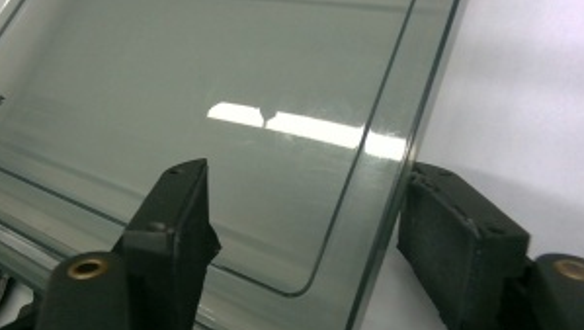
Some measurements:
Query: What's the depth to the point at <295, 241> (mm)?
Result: 124 mm
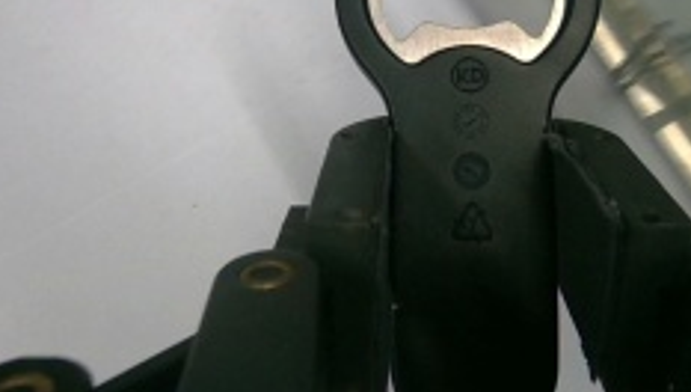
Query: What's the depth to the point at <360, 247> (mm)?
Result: 73 mm
